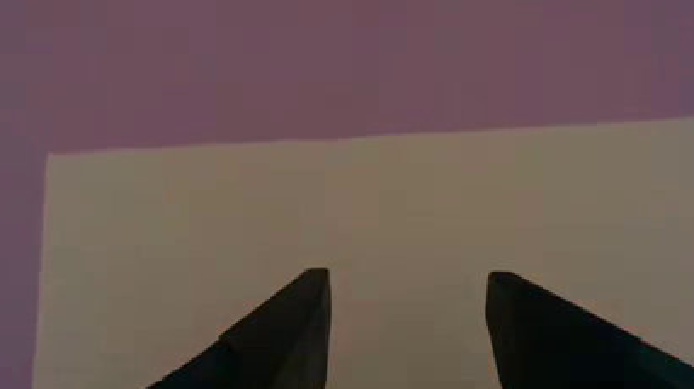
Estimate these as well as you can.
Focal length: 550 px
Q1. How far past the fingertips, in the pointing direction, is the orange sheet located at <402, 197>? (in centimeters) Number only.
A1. 4.3

